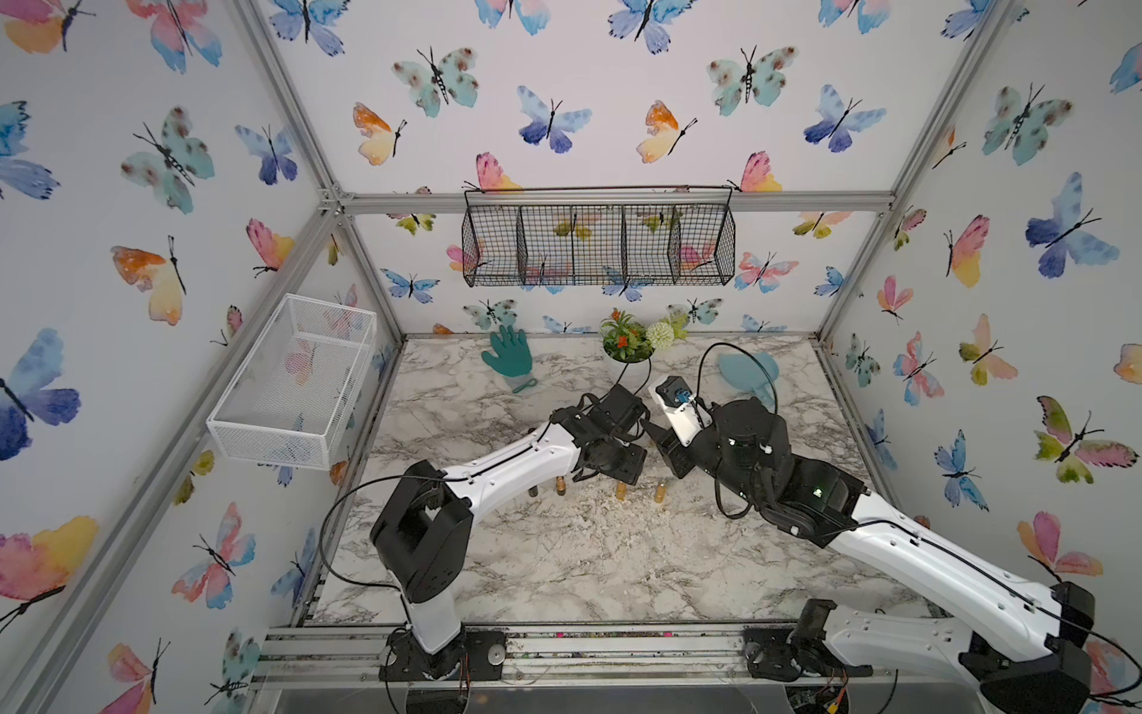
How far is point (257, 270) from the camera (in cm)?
77.8
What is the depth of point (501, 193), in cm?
95.9
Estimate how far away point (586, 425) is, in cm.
62.1
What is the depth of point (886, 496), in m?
0.97
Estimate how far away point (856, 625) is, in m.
0.61
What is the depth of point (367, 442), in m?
1.08
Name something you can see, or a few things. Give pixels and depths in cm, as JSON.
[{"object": "aluminium base rail", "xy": [288, 657], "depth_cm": 76.3}, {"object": "artificial flower plant", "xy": [624, 338], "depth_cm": 100.1}]
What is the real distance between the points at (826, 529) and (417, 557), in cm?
42.2
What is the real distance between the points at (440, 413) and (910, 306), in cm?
107.3
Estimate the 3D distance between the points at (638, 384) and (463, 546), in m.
0.72
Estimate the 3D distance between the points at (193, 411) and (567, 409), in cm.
49.4
